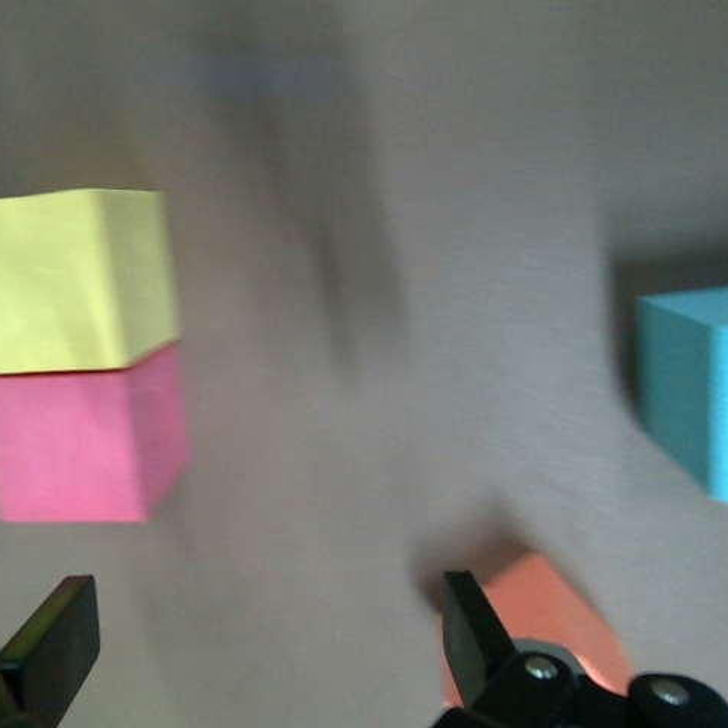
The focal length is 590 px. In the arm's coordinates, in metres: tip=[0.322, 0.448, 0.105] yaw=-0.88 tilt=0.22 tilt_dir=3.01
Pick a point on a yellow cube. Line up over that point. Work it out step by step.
Yellow cube: pixel (61, 279)
Going straight down, the gripper lands at: (321, 434)
Error right in the image ≈ -0.084 m
Error up in the image ≈ 0.077 m
Image right, in the arm's axes = (cos(yaw), sin(yaw)) = (cos(-0.88), sin(-0.88)) = (0.637, -0.771)
Image up, in the arm's axes = (-sin(yaw), cos(yaw)) = (0.771, 0.637)
Move = error right × image right + error up × image up = -0.084 × (0.637, -0.771) + 0.077 × (0.771, 0.637) = (0.006, 0.114) m
Goal = tip + move = (0.322, 0.448) + (0.006, 0.114) = (0.328, 0.562) m
Length of the move = √(0.006² + 0.114²) = 0.114 m
Lined up before the move (within 0.02 m)? 0.114 ≥ 0.02, so no
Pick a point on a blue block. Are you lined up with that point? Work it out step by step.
Blue block: pixel (716, 345)
Going straight down, the gripper lands at: (321, 434)
Error right in the image ≈ 0.131 m
Error up in the image ≈ 0.058 m
Image right, in the arm's axes = (cos(yaw), sin(yaw)) = (cos(-0.88), sin(-0.88)) = (0.637, -0.771)
Image up, in the arm's axes = (-sin(yaw), cos(yaw)) = (0.771, 0.637)
Move = error right × image right + error up × image up = 0.131 × (0.637, -0.771) + 0.058 × (0.771, 0.637) = (0.128, -0.064) m
Goal = tip + move = (0.322, 0.448) + (0.128, -0.064) = (0.450, 0.384) m
Length of the move = √(0.128² + (-0.064)²) = 0.143 m
Lined up (within 0.02 m)? 0.143 ≥ 0.02, so no
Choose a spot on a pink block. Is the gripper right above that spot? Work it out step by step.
Pink block: pixel (82, 446)
Going straight down, the gripper lands at: (321, 434)
Error right in the image ≈ -0.082 m
Error up in the image ≈ 0.016 m (measured parallel to the ground, though from here the point appears below the landing spot)
Image right, in the arm's axes = (cos(yaw), sin(yaw)) = (cos(-0.88), sin(-0.88)) = (0.637, -0.771)
Image up, in the arm's axes = (-sin(yaw), cos(yaw)) = (0.771, 0.637)
Move = error right × image right + error up × image up = -0.082 × (0.637, -0.771) + 0.016 × (0.771, 0.637) = (-0.040, 0.073) m
Goal = tip + move = (0.322, 0.448) + (-0.040, 0.073) = (0.282, 0.521) m
Length of the move = √((-0.040)² + 0.073²) = 0.083 m
Lined up (within 0.02 m)? 0.083 ≥ 0.02, so no
